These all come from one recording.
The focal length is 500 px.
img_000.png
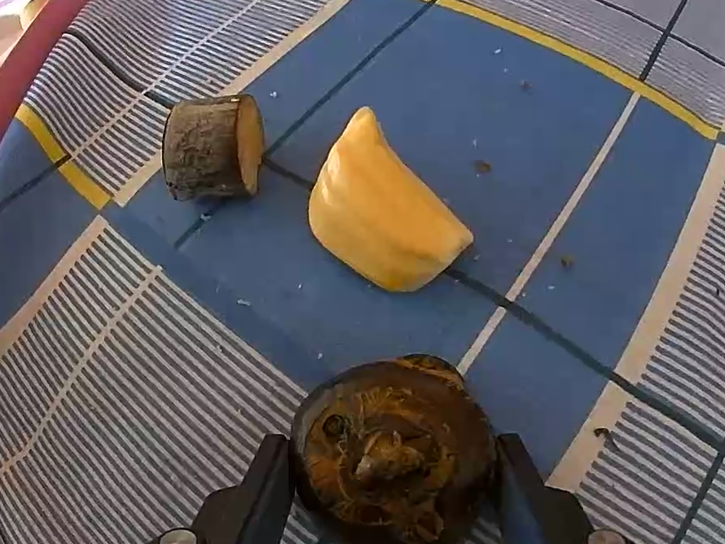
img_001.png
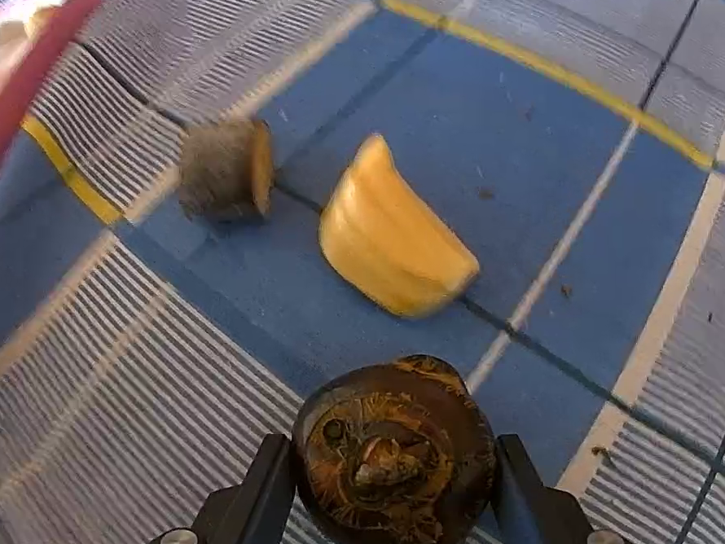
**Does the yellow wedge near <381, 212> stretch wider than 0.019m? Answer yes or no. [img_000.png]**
Yes

